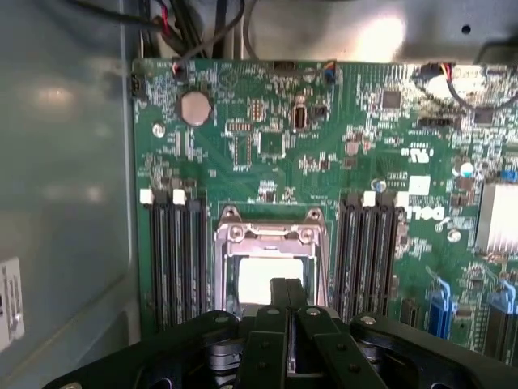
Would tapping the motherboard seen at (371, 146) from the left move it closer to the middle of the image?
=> no
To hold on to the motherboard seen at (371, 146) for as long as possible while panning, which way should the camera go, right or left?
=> right
